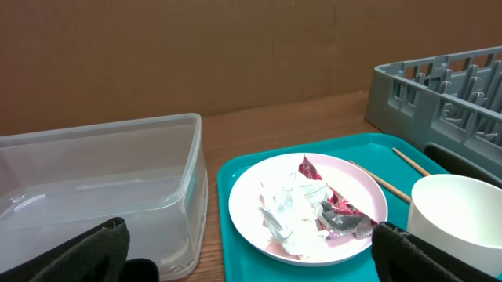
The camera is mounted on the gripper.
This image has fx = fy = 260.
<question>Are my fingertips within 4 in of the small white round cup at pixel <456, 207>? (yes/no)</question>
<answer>No</answer>
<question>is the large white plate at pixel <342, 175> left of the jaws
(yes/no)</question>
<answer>No</answer>
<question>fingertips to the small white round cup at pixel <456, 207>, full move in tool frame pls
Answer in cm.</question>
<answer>Right by 17.7 cm, down by 7.4 cm, forward by 10.0 cm</answer>
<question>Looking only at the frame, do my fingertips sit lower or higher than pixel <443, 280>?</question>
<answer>Higher</answer>
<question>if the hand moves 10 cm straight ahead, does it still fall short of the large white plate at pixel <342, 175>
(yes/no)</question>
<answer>Yes</answer>
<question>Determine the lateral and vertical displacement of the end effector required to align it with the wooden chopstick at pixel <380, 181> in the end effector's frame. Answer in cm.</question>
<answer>Right by 17.6 cm, down by 12.8 cm</answer>
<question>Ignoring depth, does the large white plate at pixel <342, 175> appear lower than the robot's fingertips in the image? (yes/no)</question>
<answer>No</answer>
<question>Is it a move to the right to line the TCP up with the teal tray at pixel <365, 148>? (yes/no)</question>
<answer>Yes</answer>
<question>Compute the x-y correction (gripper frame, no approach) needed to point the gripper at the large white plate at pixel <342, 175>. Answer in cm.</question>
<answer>Right by 12.7 cm, down by 12.5 cm</answer>
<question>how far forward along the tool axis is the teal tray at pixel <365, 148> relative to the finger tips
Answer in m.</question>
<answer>Approximately 0.307 m</answer>
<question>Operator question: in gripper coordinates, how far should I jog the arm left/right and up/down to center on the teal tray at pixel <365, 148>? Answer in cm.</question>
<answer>Right by 19.0 cm, down by 12.4 cm</answer>
